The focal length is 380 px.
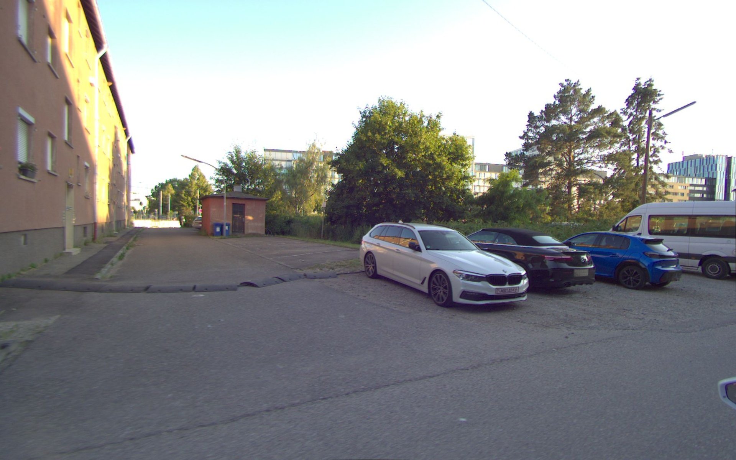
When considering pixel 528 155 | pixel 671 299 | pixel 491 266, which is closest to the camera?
pixel 491 266

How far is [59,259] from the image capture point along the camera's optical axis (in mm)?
10664

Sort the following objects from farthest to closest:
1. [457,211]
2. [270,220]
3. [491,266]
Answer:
[270,220]
[457,211]
[491,266]

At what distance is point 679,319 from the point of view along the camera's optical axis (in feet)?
22.1

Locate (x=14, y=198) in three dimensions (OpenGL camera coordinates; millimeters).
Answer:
(-7488, 698, -7934)

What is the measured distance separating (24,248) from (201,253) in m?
5.86

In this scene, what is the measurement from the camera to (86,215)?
17034mm

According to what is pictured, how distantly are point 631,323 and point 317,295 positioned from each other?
561 cm

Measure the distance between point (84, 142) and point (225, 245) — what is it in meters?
7.21

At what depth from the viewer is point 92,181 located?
1807 cm

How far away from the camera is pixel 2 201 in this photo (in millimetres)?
7316

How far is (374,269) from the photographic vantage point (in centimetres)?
964

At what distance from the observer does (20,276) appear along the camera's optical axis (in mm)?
7741

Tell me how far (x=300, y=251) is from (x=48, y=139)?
334 inches

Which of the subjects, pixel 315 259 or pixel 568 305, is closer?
pixel 568 305

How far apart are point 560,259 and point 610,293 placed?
5.66ft

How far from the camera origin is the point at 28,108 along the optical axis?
345 inches

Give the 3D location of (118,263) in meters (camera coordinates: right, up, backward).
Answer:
(-7.67, -0.89, -11.46)

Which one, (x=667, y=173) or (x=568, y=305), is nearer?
(x=568, y=305)

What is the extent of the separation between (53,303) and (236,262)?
5.63m

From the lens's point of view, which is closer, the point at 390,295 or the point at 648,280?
the point at 390,295

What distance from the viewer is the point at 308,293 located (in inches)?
300

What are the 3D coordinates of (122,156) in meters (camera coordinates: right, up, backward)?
(-24.41, 7.22, -37.04)
